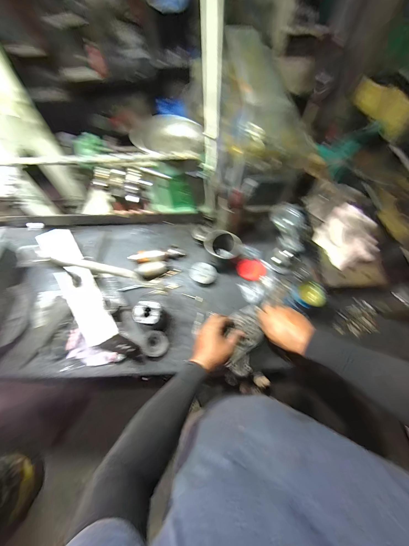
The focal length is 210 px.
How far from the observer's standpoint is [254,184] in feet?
2.137

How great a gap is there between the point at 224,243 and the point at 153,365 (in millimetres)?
485

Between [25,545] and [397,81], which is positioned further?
[397,81]

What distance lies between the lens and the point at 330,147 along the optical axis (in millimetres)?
2127

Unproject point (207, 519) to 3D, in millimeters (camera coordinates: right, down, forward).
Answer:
(3, 231, 196)

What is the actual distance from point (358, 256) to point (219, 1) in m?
0.681

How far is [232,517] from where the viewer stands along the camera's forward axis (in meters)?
0.193

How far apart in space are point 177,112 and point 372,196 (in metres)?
2.144

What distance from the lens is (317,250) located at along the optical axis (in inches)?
27.60

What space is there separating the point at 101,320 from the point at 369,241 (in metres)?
0.816

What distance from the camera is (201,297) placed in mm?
737

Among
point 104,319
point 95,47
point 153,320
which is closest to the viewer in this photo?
point 104,319

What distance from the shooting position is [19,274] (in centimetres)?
74.7

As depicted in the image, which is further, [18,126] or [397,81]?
[397,81]

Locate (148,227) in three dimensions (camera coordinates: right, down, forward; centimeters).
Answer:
(-24.9, -20.4, 93.7)

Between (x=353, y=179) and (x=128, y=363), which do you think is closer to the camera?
(x=128, y=363)

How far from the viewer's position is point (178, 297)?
2.423 feet

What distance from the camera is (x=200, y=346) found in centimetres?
50.4

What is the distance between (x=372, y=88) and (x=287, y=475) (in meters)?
2.274

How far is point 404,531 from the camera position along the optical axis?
0.530 feet

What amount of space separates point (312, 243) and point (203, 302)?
426 mm

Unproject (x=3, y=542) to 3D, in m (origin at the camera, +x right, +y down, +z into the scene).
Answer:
(-0.951, 1.275, 0.989)

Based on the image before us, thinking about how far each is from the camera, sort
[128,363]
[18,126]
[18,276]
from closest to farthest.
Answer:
[128,363] < [18,276] < [18,126]
